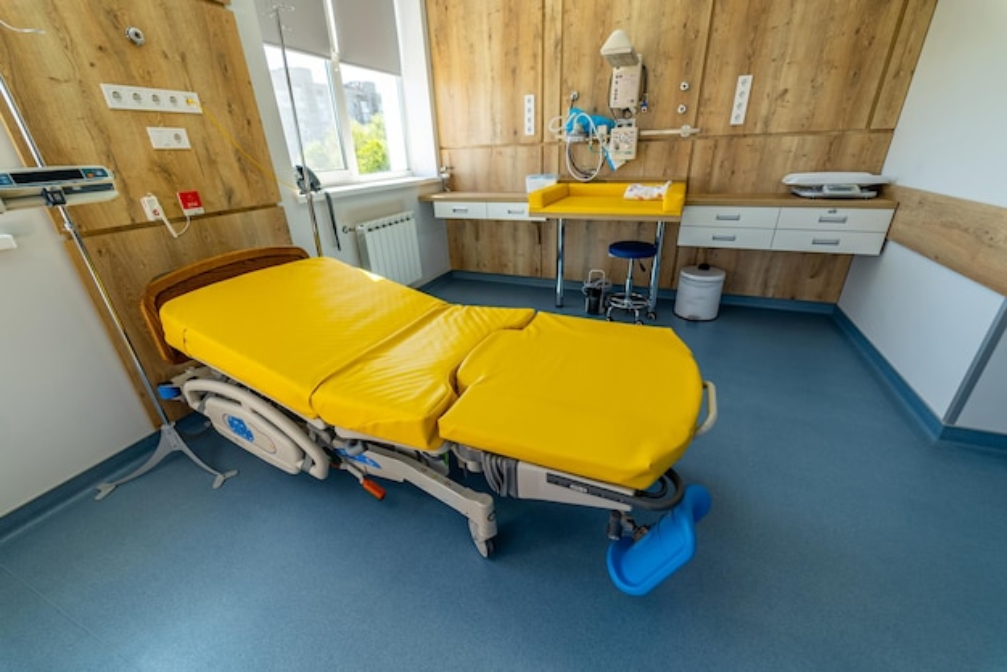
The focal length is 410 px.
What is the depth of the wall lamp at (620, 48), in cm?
270.1
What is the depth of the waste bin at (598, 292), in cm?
331.3
